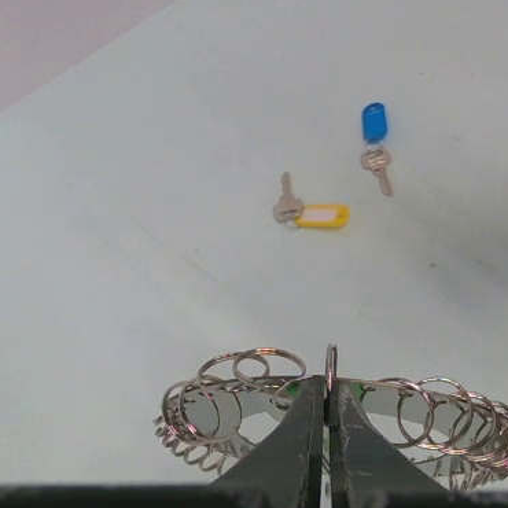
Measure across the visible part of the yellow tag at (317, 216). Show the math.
Real span ≈ 4.1 cm
Opposite edges: (301, 216), (349, 216)
Span in the image = 349 − 301 = 48 px
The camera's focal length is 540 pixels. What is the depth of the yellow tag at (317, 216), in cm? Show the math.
Distance = focal length × real span ÷ span in the image = 540 × 4.1 ÷ 48 = 46.1 cm
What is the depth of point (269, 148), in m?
0.493
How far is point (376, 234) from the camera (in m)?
0.440
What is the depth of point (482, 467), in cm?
18.8
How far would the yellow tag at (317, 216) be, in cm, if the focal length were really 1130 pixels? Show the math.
Distance = focal length × real span ÷ span in the image = 1130 × 4.1 ÷ 48 = 96.5 cm
